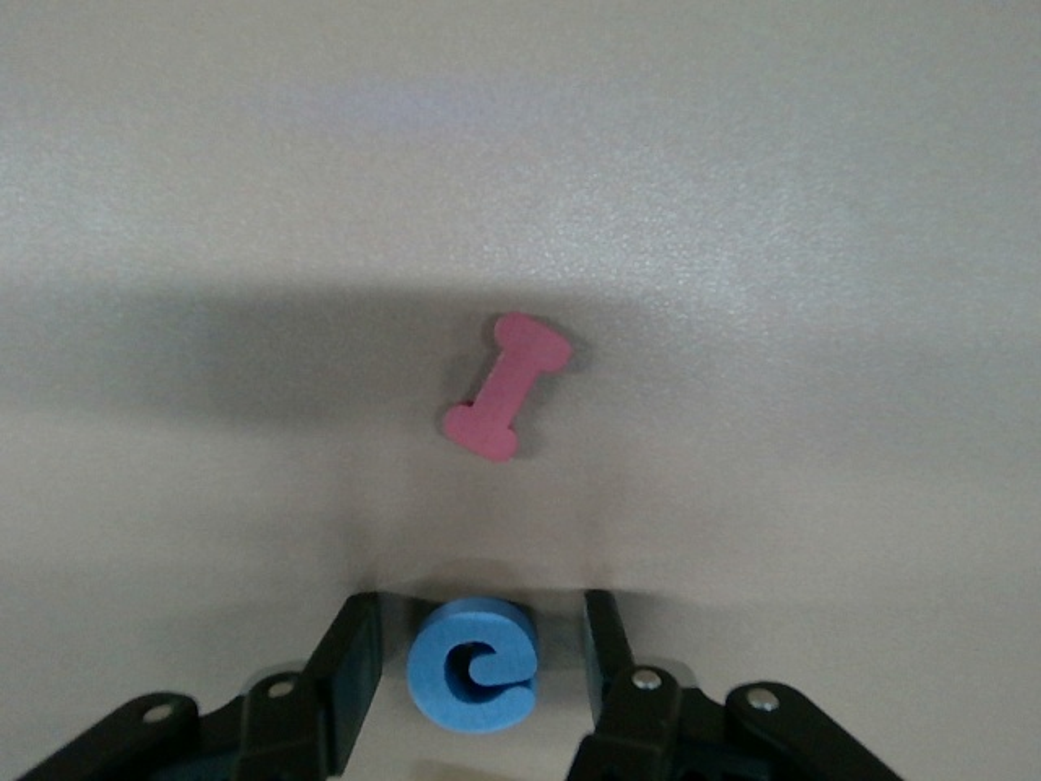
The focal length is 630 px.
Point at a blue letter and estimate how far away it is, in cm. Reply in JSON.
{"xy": [475, 666], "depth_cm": 14.7}
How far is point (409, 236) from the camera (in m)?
0.139
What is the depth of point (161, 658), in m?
0.152
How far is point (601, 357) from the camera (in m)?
0.143
